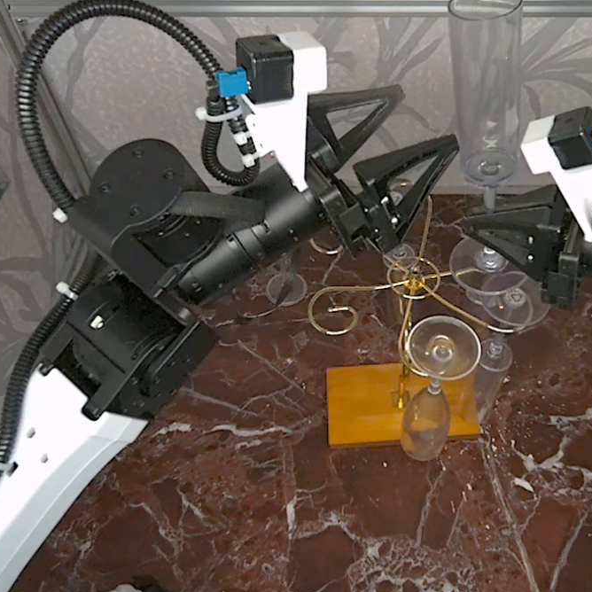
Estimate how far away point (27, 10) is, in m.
0.95
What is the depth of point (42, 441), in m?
0.39
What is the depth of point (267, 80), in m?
0.38
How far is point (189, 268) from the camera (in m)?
0.42
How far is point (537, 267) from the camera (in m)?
0.52
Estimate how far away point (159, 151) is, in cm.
36.7
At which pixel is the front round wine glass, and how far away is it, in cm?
(440, 348), 63.2 cm
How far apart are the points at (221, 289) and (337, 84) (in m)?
0.74
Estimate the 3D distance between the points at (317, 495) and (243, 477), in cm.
10.7
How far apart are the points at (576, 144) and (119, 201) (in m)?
0.29
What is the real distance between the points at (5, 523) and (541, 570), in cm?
66.0
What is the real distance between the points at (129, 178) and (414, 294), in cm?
39.1
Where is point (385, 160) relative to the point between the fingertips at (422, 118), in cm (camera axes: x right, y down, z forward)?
-2.7, 3.8, -5.6
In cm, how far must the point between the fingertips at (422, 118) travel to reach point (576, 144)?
10.8
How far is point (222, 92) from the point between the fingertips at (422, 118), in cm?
15.1
